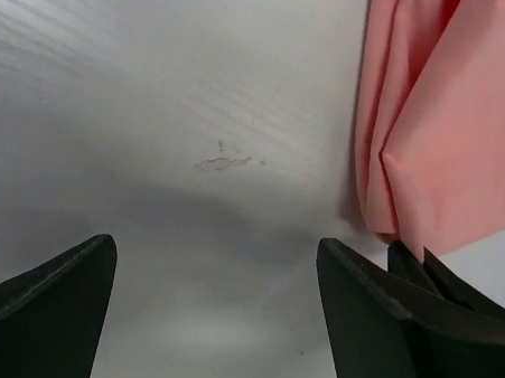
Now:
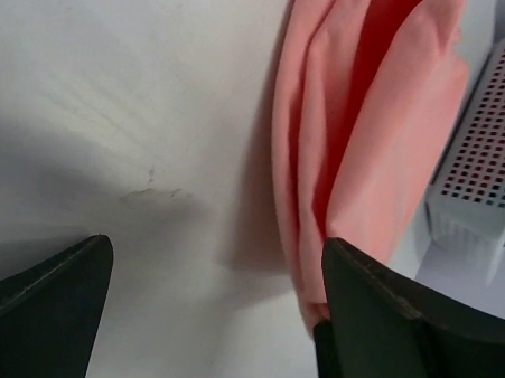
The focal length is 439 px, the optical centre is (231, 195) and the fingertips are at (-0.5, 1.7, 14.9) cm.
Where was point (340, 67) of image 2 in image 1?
[426, 24]
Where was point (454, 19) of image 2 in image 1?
out of view
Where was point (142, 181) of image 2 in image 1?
[213, 151]
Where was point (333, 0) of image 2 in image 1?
out of view
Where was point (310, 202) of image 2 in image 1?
[379, 150]
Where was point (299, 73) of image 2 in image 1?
[385, 37]
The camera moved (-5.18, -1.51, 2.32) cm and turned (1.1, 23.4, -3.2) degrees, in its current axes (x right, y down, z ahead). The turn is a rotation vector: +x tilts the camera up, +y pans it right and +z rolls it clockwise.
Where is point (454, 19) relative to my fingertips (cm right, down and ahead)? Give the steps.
Same point in image 1: out of view, so can't triangulate
Depth ≈ 17.6 cm
Right of the camera = (x − centre x) × depth ÷ focal length = (454 − 231) × 17.6 ÷ 439 = 8.9 cm
Down from the camera = (y − centre y) × depth ÷ focal length = (19 − 195) × 17.6 ÷ 439 = -7.1 cm
Offset = (right, down, depth) − fingertips = (8.9, -7.1, 17.6) − (-0.5, 1.7, 14.9) = (9.4, -8.8, 2.7) cm
If I closed now, would that point be between the fingertips? no
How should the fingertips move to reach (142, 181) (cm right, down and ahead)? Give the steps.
Same point in image 1: (213, 151)
Lens distortion: small
With the camera's turn undone = (213, 151) rotated by (-1.1, -23.4, 3.2) degrees = (22, 149)
Disparity in x = 22 − 142 = -120 px
Pixels from centre = 22 − 231 = -209 px
Depth = (focal length × move right − pixels from centre × move ahead) ÷ disparity = (439 × (-5.18) − (-209) × 2.32) ÷ (-120) = (-2274.02 − (-484.88)) ÷ (-120) = -1789.14 ÷ (-120) = 14.9 cm
Right of the camera = (x − centre x) × depth ÷ focal length = (142 − 231) × 14.9 ÷ 439 = -3.0 cm
Down from the camera = (y − centre y) × depth ÷ focal length = (181 − 195) × 14.9 ÷ 439 = -0.5 cm
Offset = (right, down, depth) − fingertips = (-3.0, -0.5, 14.9) − (-0.5, 1.7, 14.9) = (-2.5, -2.2, 0.0) cm
If I closed now, would that point be between the fingertips? no
